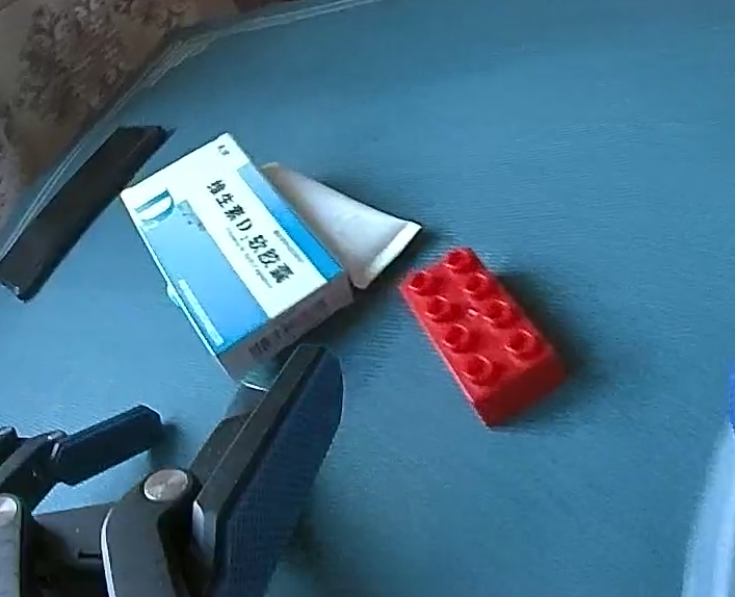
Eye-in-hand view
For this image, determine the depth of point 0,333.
377 mm.
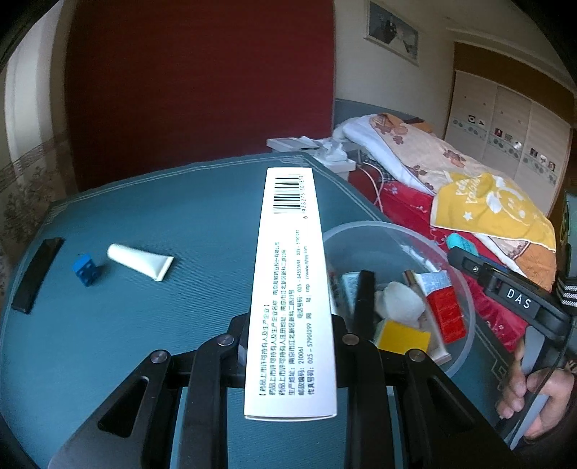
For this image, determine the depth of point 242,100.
1051 mm.
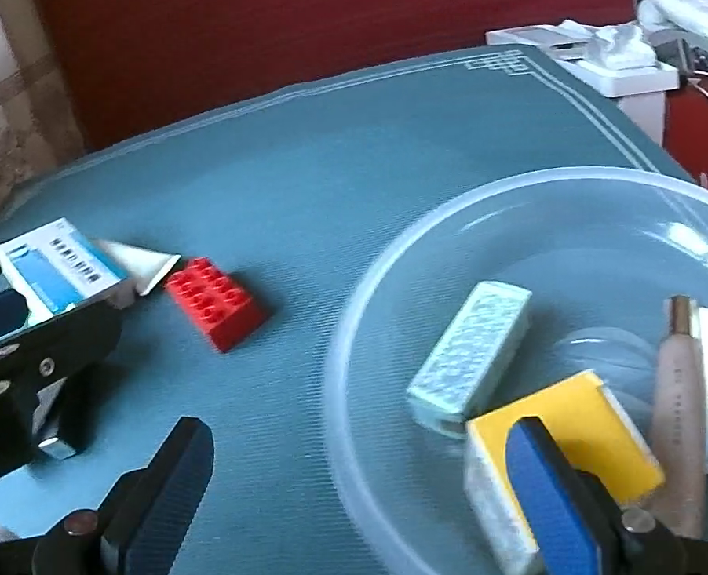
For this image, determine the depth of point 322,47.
1143 mm.
